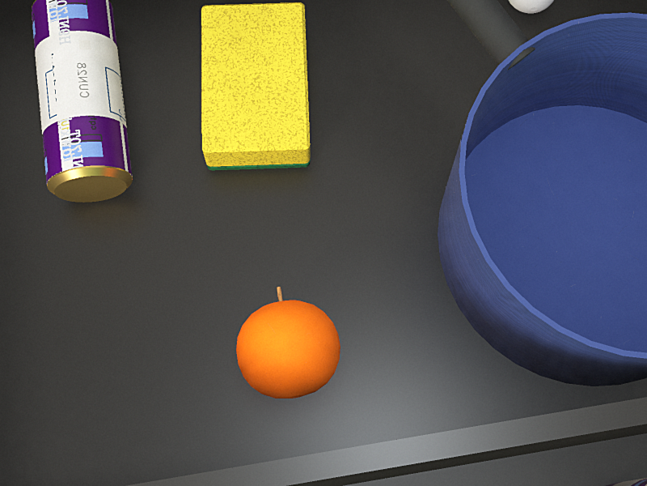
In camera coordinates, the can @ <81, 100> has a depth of 59 centimetres.
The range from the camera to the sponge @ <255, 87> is 62 centimetres.
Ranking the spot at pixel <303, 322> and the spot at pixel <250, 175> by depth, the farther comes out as the spot at pixel <250, 175>.
